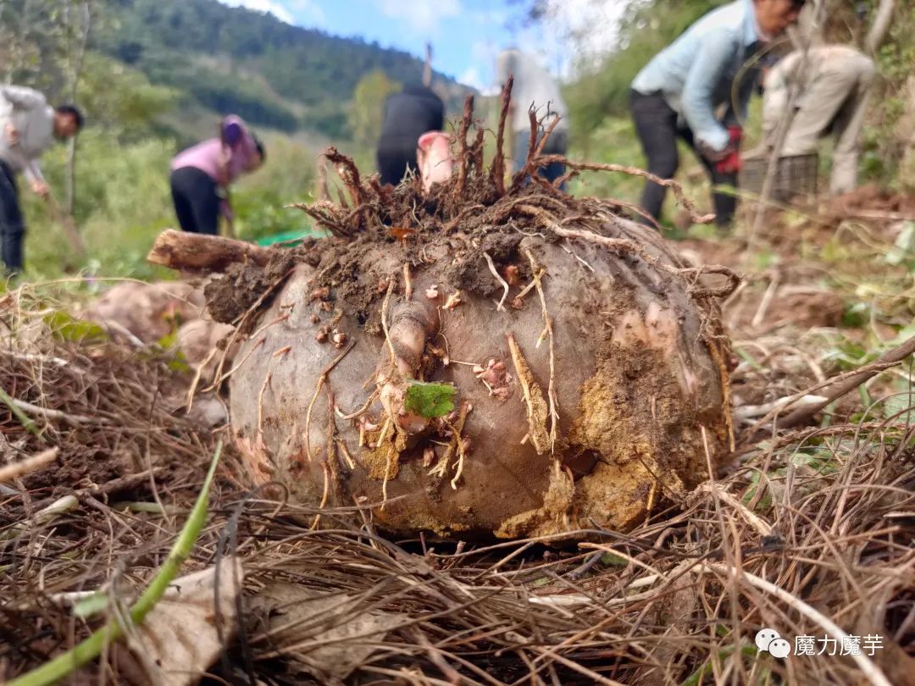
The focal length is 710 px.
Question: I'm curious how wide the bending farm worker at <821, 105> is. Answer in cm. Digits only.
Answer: 60

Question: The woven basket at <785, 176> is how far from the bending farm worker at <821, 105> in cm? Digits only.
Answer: 42

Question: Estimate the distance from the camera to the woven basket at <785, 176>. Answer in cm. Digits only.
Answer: 422

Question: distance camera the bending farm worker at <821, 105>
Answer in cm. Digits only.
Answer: 405

